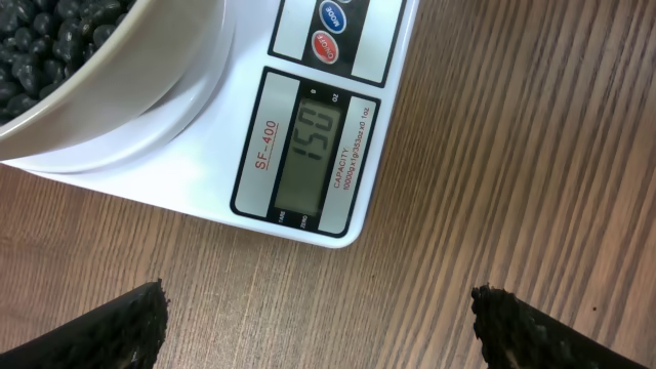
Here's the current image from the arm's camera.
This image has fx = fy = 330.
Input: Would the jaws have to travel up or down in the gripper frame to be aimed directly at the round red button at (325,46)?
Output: up
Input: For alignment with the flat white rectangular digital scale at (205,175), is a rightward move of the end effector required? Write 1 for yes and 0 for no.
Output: 0
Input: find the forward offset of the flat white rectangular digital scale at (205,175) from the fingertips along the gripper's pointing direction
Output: 7 cm
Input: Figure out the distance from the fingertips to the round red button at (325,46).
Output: 11 cm
